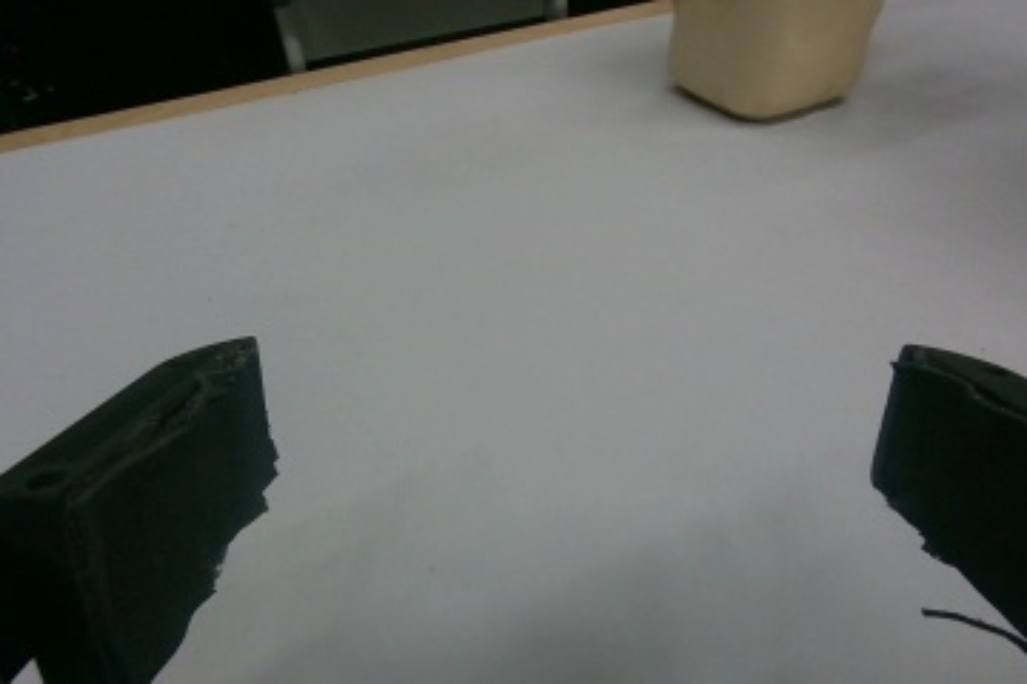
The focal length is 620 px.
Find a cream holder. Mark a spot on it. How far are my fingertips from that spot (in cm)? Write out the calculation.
Where the fingertips would meet: at (566, 383), depth ≈ 11.4 cm
Cream holder: at (771, 55), depth ≈ 29.3 cm
Forward = object depth - fingertip depth = 29.3 - 11.4 = 17.9 cm
Right of the fingertips ≈ 11.3 cm
Down from the fingertips ≈ -14.4 cm
Straight-line distance = √(forward² + right² + down²) = √(17.9² + 11.3² + (-14.4)²) = 25.6 cm
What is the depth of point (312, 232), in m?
0.26
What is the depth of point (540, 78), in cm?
38.5
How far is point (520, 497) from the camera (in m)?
0.16
